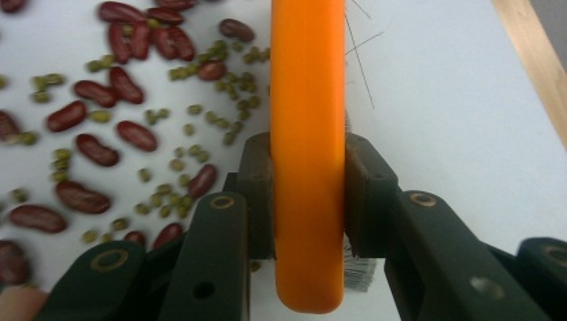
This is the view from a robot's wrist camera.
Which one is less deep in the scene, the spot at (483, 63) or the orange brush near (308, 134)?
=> The orange brush near (308, 134).
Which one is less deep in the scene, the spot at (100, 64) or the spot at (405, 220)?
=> The spot at (405, 220).
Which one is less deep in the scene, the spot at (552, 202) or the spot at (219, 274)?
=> The spot at (219, 274).
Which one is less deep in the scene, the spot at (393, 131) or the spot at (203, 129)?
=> The spot at (203, 129).
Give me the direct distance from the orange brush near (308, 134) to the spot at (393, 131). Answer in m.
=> 0.106 m.
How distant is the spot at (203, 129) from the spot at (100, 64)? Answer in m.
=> 0.045 m.
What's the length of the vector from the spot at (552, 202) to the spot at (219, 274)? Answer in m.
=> 0.270 m.
